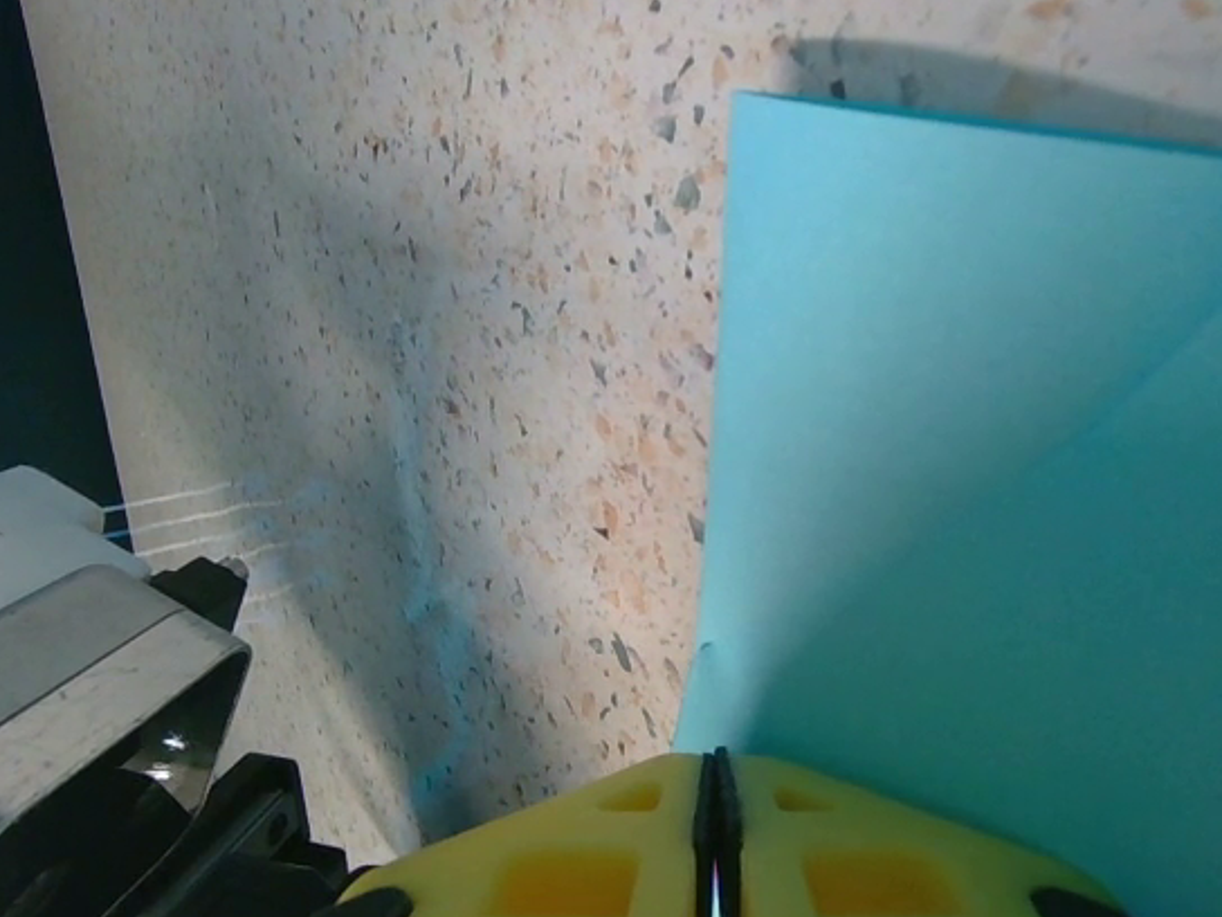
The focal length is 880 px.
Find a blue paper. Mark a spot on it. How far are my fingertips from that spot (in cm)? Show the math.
Where the fingertips would meet: pixel (717, 796), depth ≈ 9.3 cm
Blue paper: pixel (1063, 522), depth ≈ 6.0 cm
Ahead = object depth - fingertip depth = 6.0 - 9.3 = -3.3 cm
Right of the fingertips ≈ 2.3 cm
Down from the fingertips ≈ -3.1 cm
Distance = √(ahead² + right² + down²) = √((-3.3)² + 2.3² + (-3.1)²) = 5.1 cm
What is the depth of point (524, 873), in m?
0.068
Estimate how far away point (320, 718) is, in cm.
25.3
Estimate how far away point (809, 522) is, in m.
0.079
